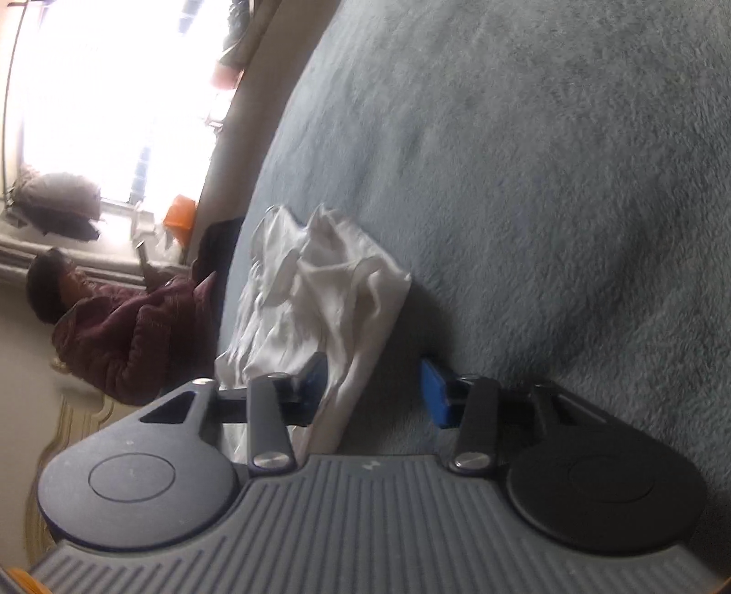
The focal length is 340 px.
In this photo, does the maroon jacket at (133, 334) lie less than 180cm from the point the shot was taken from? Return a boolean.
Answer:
true
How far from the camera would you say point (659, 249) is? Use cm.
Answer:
6.4cm
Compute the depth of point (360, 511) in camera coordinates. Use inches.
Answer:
1.8in
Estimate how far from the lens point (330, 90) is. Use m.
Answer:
0.331m
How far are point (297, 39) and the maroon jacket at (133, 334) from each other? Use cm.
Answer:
116.2cm
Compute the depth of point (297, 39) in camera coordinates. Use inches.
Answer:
40.2in
